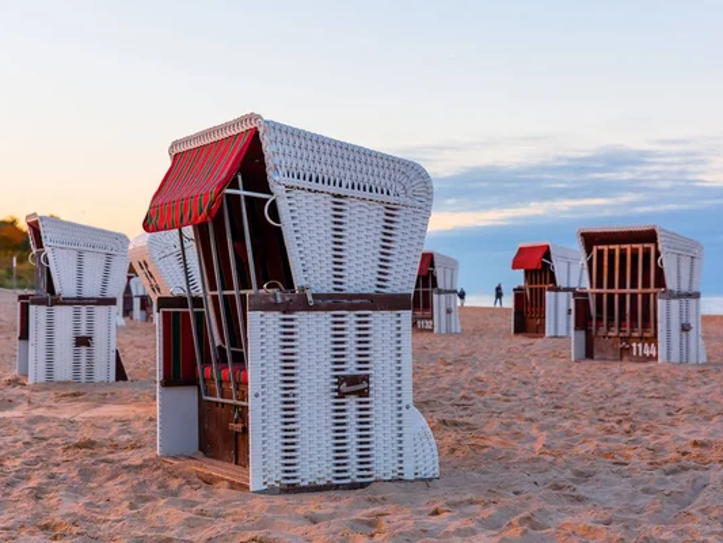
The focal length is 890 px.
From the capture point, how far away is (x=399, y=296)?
5.27m

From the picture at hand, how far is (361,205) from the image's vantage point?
5.27 m

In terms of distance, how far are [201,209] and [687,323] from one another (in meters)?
9.80

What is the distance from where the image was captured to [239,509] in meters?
4.57

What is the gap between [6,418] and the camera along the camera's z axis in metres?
8.12

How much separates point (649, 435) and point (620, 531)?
3.03 m

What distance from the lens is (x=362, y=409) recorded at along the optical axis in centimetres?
513

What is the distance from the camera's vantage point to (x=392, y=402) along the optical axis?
519 cm

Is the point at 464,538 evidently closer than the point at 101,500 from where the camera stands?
Yes

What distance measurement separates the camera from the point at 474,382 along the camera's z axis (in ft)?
35.3

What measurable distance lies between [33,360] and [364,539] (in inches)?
318

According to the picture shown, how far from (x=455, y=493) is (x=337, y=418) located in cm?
79

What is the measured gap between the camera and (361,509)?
15.0ft

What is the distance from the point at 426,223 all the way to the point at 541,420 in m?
3.05

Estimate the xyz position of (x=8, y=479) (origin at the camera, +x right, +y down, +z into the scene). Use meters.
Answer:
(-2.15, 1.27, 5.44)

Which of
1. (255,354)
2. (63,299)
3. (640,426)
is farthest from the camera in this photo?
(63,299)

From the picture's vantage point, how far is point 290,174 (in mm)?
4916

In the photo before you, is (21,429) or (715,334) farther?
(715,334)

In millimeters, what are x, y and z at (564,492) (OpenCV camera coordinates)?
(1184, 1282, 5141)

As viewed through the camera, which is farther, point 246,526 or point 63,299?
point 63,299

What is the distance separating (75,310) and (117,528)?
7200mm

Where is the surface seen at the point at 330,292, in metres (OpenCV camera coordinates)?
(-0.18, 0.12, 5.10)

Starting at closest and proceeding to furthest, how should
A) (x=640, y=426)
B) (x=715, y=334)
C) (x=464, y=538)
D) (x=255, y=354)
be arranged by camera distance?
(x=464, y=538) → (x=255, y=354) → (x=640, y=426) → (x=715, y=334)
